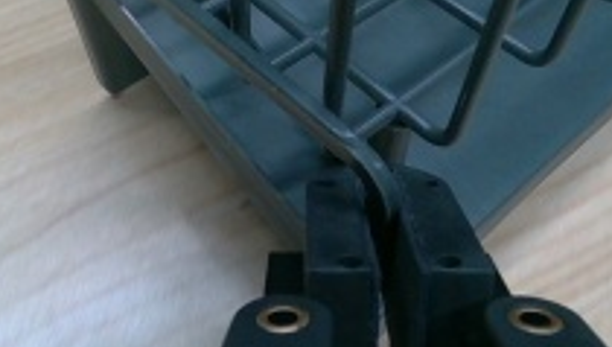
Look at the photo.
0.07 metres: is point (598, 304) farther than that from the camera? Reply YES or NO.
YES.

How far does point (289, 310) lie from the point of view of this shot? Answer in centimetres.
7.0

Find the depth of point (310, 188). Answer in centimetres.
9.6

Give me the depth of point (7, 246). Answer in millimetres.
142

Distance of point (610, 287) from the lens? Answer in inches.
5.9

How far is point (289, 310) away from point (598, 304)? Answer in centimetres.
10.7

